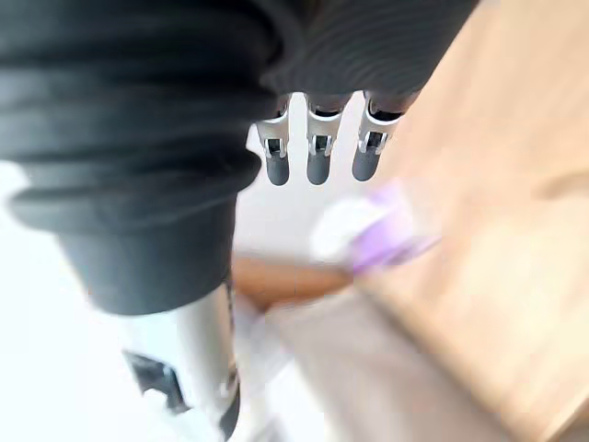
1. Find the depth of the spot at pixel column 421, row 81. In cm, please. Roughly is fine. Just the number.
8
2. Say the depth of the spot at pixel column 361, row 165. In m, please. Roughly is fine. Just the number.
0.17
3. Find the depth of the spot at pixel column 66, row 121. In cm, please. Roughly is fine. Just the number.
4
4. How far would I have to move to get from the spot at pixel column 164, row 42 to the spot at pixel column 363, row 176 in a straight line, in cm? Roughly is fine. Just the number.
15
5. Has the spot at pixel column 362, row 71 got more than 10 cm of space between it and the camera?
No
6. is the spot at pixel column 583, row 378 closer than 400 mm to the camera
Yes
